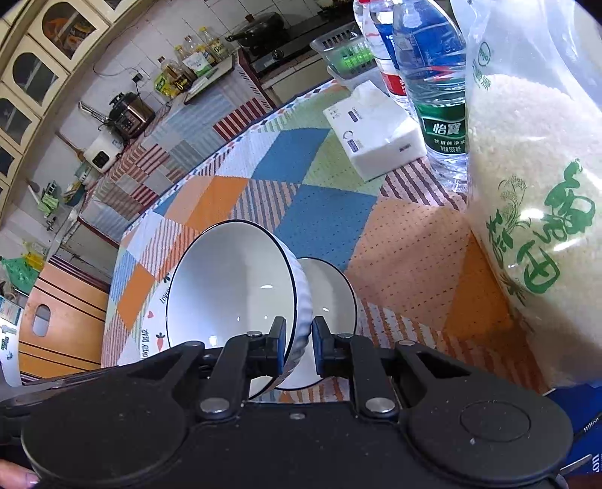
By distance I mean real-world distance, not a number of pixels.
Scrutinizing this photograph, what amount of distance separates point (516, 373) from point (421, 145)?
0.862ft

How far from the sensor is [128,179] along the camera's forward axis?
1286 millimetres

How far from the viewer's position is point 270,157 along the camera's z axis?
473 mm

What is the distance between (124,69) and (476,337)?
73.81 inches

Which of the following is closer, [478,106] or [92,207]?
[478,106]

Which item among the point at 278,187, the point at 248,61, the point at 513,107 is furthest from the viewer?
the point at 248,61

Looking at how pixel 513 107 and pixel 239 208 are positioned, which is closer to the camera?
pixel 513 107

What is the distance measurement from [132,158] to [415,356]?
5.035 ft

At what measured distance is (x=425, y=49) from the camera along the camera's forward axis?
0.143m

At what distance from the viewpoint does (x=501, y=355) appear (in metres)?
0.174

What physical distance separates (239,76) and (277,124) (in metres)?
0.752

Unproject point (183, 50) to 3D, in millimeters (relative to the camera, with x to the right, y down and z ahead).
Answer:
(-623, -1161, 1122)

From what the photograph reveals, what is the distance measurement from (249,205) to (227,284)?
270 millimetres

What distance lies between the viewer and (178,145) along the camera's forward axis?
3.991 feet

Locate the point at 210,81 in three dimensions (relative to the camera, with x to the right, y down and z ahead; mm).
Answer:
(-376, -789, 999)

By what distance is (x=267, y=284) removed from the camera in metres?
0.181

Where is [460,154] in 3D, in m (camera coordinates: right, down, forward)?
(0.148, -0.097, 0.209)

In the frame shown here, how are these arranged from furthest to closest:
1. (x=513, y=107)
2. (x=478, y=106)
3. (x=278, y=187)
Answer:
(x=278, y=187) → (x=478, y=106) → (x=513, y=107)

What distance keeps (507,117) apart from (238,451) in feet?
0.580

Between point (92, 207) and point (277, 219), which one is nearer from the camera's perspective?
point (277, 219)

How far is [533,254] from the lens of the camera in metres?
0.101

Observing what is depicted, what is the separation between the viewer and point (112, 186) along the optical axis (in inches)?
50.72

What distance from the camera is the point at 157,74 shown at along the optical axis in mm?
1199
